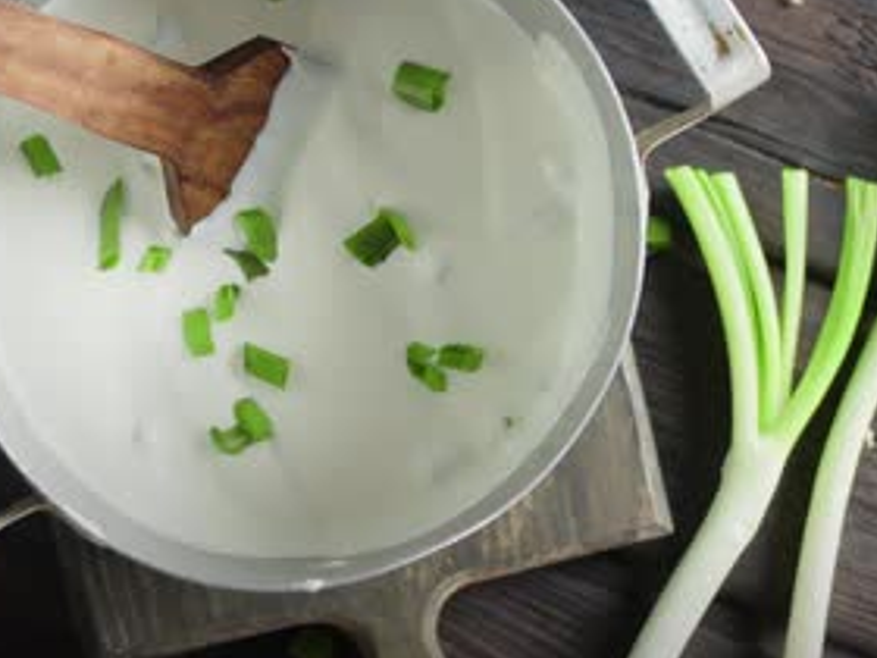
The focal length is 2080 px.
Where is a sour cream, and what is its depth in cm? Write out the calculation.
Pixel: (317, 299)
Opposite edges: (48, 443), (562, 61)
Apparent span = sqrt((562 - 48)^2 + (443 - 61)^2) = 640 px
Real span: about 18.8 cm
Distance from the camera = focal length * real span / apparent span = 2080 * 18.8 / 640 = 61.1 cm
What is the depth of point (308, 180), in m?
0.619
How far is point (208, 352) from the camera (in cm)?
61.4
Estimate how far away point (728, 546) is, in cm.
65.2
